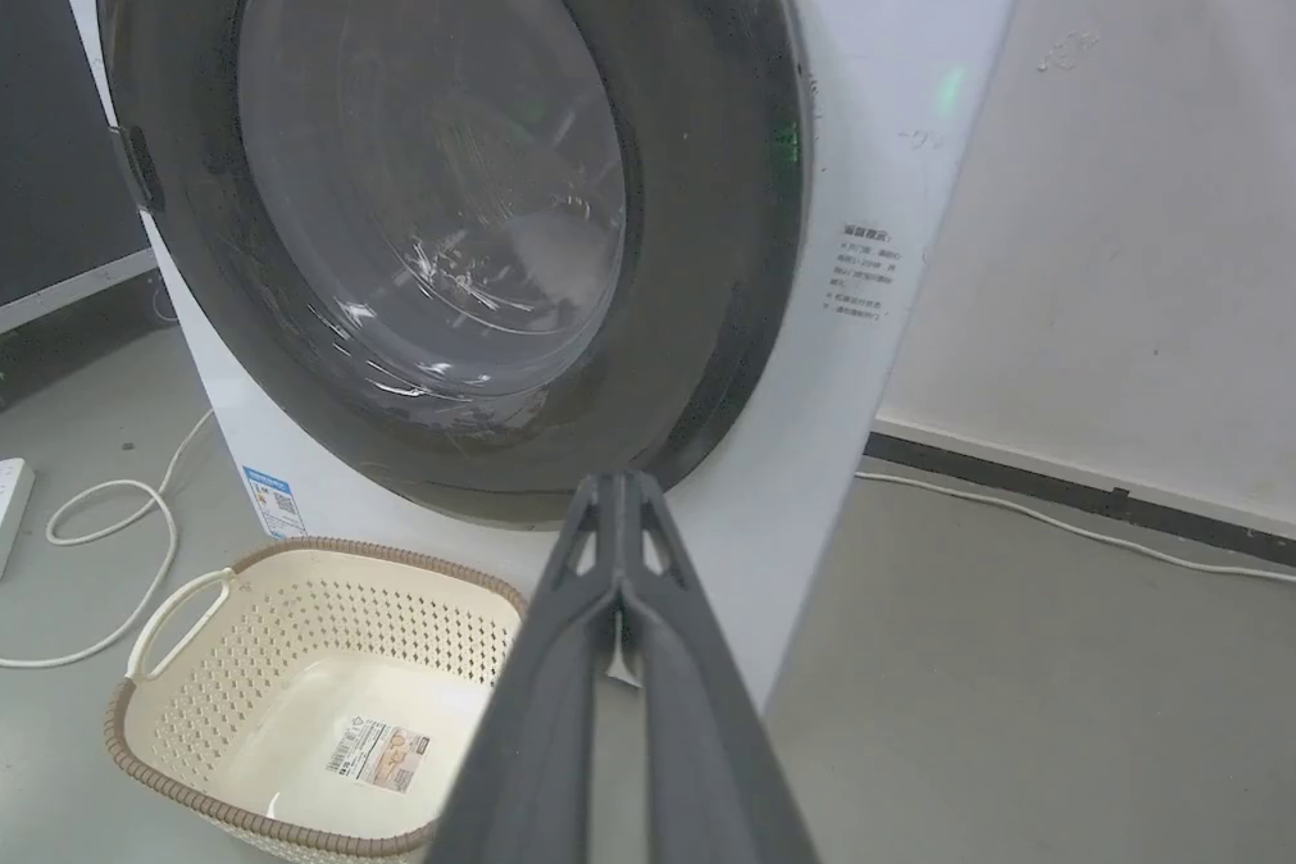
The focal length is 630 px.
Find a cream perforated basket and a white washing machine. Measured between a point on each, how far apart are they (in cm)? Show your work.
Cream perforated basket: at (291, 726), depth ~ 59.7 cm
White washing machine: at (541, 222), depth ~ 41.1 cm
Gap in the image plane ~ 48.7 cm
Depth gap = 59.7 - 41.1 = 18.6 cm
Straight-line distance = sqrt(gap in the image plane**2 + depth gap**2) = sqrt(48.7**2 + 18.6**2) = 52.1 cm
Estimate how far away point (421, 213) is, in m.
0.451
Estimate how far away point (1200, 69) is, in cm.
57.8
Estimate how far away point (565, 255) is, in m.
0.415
